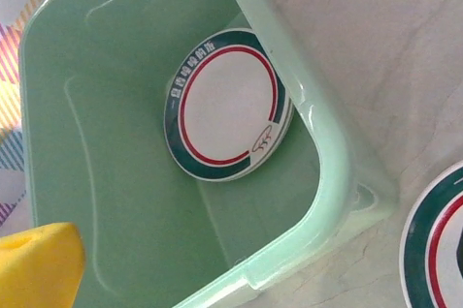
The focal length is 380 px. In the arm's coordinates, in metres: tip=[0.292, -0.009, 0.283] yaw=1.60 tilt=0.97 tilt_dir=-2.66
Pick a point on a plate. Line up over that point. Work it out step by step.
Plate: at (228, 106)
Spot straight below the gripper: (448, 243)
Error right in the image ~ -0.214 m
Error up in the image ~ 0.158 m
Image right, in the arm's axes = (cos(yaw), sin(yaw)) = (cos(1.60), sin(1.60)) = (-0.029, 1.000)
Image up, in the arm's axes = (-sin(yaw), cos(yaw)) = (-1.000, -0.029)
Move = error right * image right + error up * image up = -0.214 * (-0.029, 1.000) + 0.158 * (-1.000, -0.029) = (-0.152, -0.219) m
Target = tip + move = (0.292, -0.009) + (-0.152, -0.219) = (0.140, -0.228) m
Length of the move = sqrt((-0.152)**2 + (-0.219)**2) = 0.267 m
Lined up before moving (within 0.02 m)? 0.267 >= 0.02, so no
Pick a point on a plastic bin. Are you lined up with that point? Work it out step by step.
Plastic bin: at (181, 247)
Spot straight below the gripper: (448, 243)
Error right in the image ~ -0.243 m
Error up in the image ~ 0.001 m
Image right, in the arm's axes = (cos(yaw), sin(yaw)) = (cos(1.60), sin(1.60)) = (-0.029, 1.000)
Image up, in the arm's axes = (-sin(yaw), cos(yaw)) = (-1.000, -0.029)
Move = error right * image right + error up * image up = -0.243 * (-0.029, 1.000) + 0.001 * (-1.000, -0.029) = (0.006, -0.243) m
Target = tip + move = (0.292, -0.009) + (0.006, -0.243) = (0.298, -0.252) m
Length of the move = sqrt(0.006**2 + (-0.243)**2) = 0.243 m
Lined up (within 0.02 m)? 0.243 >= 0.02, so no
